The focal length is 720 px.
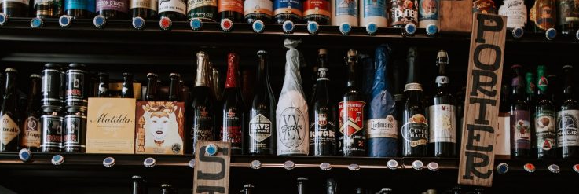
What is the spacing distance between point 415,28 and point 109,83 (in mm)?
960

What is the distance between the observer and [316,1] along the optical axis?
7.25 feet

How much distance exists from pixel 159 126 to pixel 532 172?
1086 millimetres

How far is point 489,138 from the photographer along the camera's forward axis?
6.53 ft

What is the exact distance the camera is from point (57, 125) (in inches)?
84.2

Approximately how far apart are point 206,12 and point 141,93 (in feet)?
1.13

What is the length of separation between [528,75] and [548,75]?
8cm

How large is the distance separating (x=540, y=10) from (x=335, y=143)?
802 mm

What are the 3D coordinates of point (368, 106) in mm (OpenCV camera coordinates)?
(244, 29, 2219)

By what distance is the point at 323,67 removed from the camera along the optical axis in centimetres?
226

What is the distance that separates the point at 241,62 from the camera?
2.45 meters

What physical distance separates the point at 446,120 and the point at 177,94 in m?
0.82

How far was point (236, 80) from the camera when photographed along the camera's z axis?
2.30m

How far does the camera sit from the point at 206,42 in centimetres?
223

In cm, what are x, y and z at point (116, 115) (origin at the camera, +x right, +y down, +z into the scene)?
(-50, 5, 211)

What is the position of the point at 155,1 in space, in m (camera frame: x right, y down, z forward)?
(-0.41, -0.29, 2.23)

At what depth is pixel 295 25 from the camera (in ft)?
6.88

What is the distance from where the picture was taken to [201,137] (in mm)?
2140
